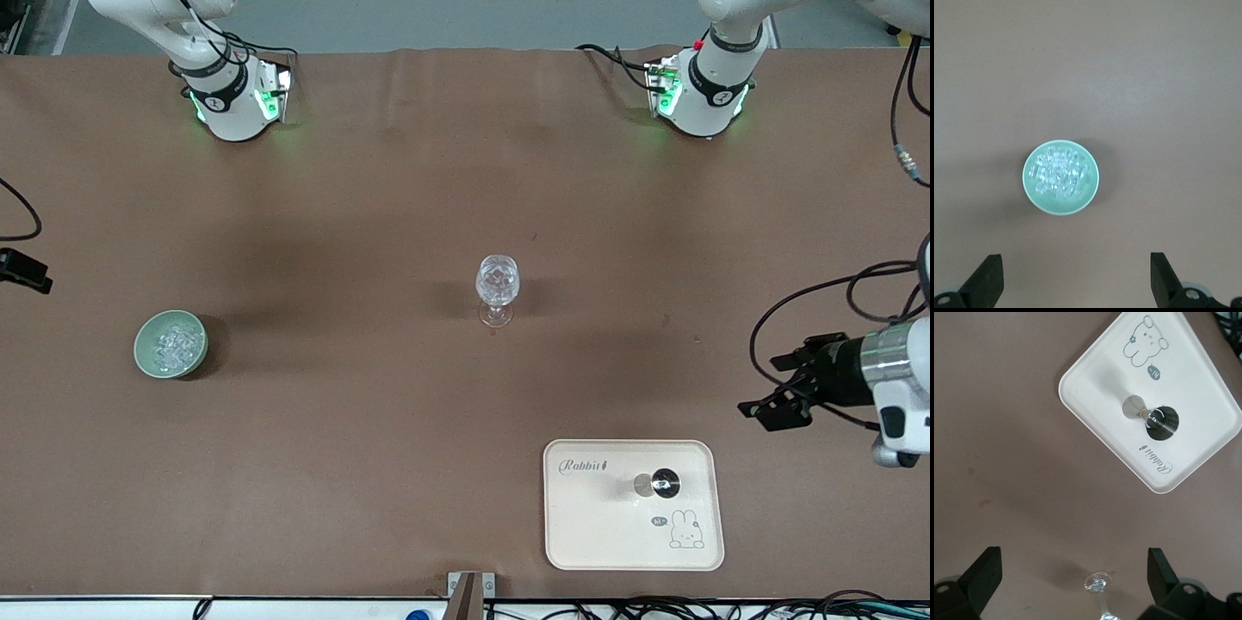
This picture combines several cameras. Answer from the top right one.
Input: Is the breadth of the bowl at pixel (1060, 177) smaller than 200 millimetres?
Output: yes
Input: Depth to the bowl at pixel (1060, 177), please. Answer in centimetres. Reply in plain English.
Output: Measured from the camera, the bowl at pixel (1060, 177) is 49.2 centimetres away.
